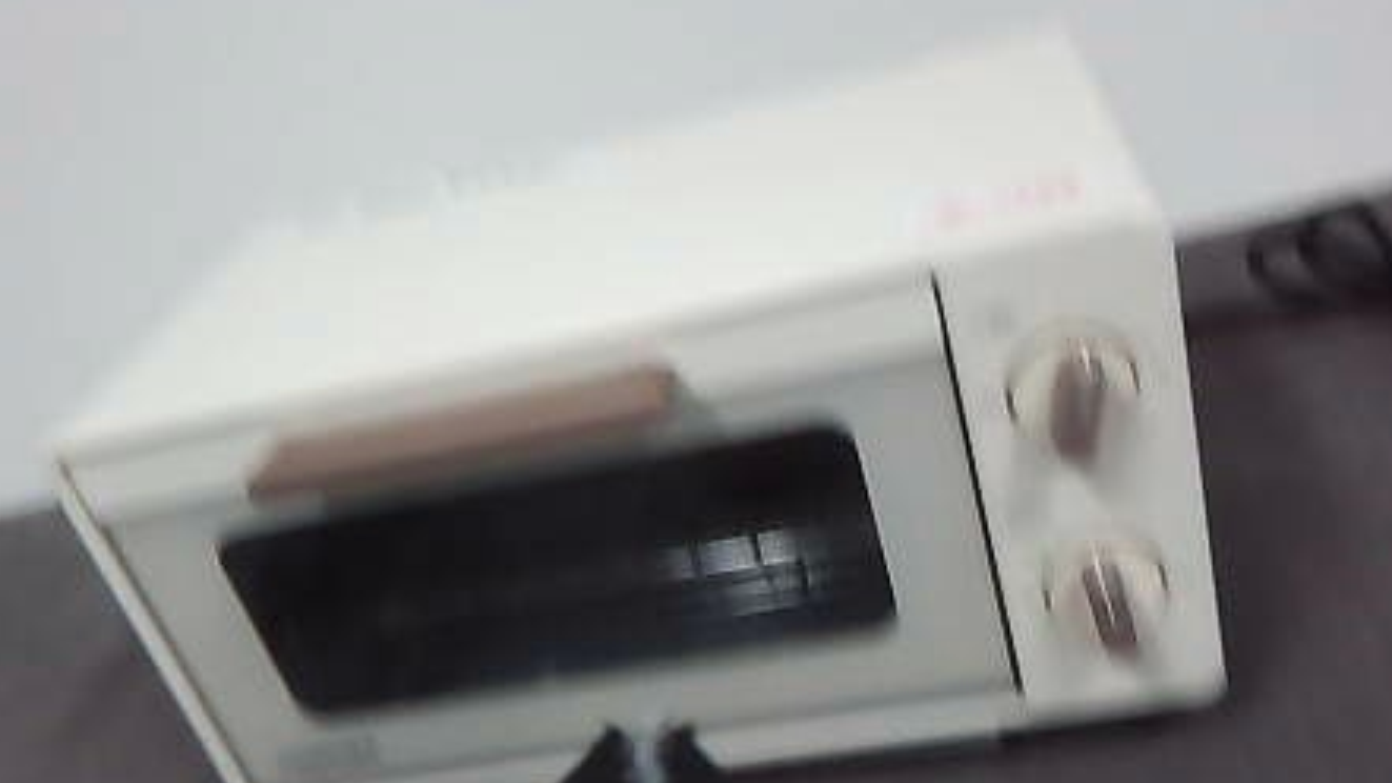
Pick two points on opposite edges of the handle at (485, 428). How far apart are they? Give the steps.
True size ≈ 13.5 cm
Endpoints: (254, 474), (675, 391)
Size in pixels = √((675 − 254)² + (474 − 391)²) = 429 px
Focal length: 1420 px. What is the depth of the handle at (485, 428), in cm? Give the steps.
Depth = focal length × true size ÷ size in pixels = 1420 × 13.5 ÷ 429 = 44.7 cm
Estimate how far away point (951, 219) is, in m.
0.428
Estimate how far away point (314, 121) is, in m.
0.819
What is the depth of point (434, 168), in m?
0.835
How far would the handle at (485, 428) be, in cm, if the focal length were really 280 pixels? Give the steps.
Depth = focal length × true size ÷ size in pixels = 280 × 13.5 ÷ 429 = 8.8 cm
